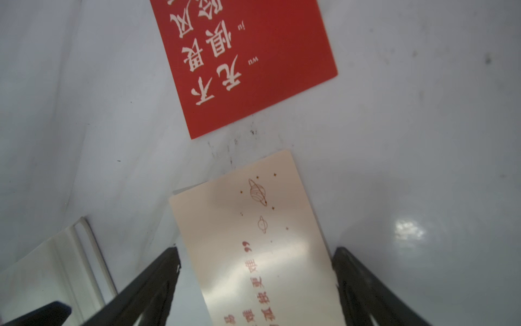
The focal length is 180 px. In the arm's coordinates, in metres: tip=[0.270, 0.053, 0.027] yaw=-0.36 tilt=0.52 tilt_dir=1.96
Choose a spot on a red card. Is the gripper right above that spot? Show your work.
Red card: at (248, 51)
Spot straight below the gripper: (266, 242)
Error right in the picture ≈ -0.012 m
Error up in the picture ≈ 0.106 m
Picture right, in the arm's axes = (cos(yaw), sin(yaw)) = (cos(-0.36), sin(-0.36)) = (0.936, -0.352)
Picture up, in the arm's axes = (-sin(yaw), cos(yaw)) = (0.352, 0.936)
Move = error right × picture right + error up × picture up = -0.012 × (0.936, -0.352) + 0.106 × (0.352, 0.936) = (0.026, 0.103) m
Goal = tip + move = (0.270, 0.053) + (0.026, 0.103) = (0.296, 0.156) m
Distance to move = √(0.026² + 0.103²) = 0.106 m
Lined up (within 0.02 m)? 0.106 ≥ 0.02, so no
